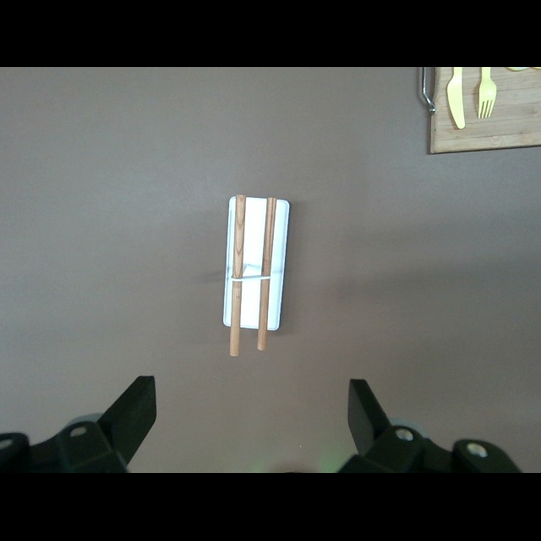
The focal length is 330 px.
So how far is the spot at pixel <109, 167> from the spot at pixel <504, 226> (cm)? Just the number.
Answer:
71.0
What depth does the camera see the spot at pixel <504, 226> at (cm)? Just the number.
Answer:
57.5
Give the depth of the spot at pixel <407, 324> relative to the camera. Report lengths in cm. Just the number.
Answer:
61.5
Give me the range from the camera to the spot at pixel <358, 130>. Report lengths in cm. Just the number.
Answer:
55.6
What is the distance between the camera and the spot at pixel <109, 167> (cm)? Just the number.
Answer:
58.3
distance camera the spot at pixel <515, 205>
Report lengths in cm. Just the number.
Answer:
56.7
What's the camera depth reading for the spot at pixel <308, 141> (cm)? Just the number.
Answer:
56.2
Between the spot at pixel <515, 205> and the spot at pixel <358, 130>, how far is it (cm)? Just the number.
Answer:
30.4
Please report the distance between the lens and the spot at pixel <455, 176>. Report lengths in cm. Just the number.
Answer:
56.3
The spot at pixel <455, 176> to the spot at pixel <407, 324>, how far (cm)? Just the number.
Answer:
27.6
